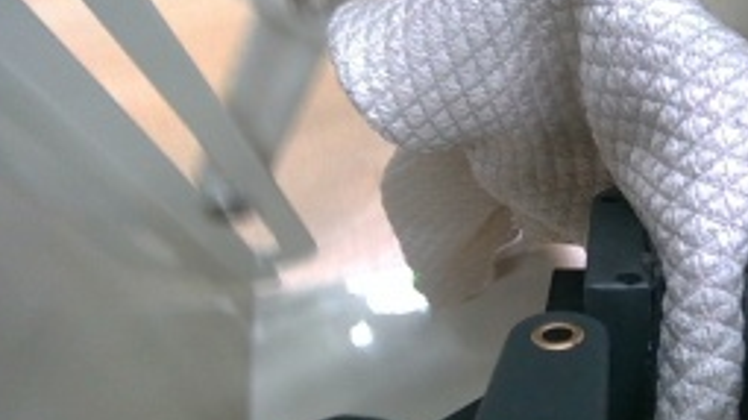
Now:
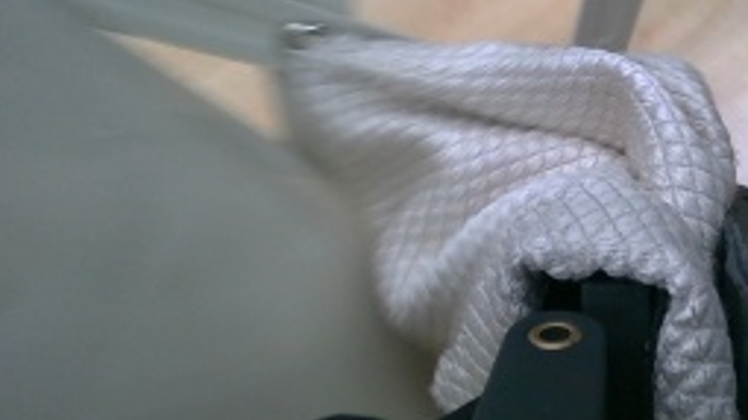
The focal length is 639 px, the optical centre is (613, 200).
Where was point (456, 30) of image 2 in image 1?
out of view
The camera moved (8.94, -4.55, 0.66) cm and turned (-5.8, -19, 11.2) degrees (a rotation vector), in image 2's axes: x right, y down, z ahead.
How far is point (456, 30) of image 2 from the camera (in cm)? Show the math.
Match in image 1: out of view, so can't triangulate
Depth by eye ≈ 22.8 cm
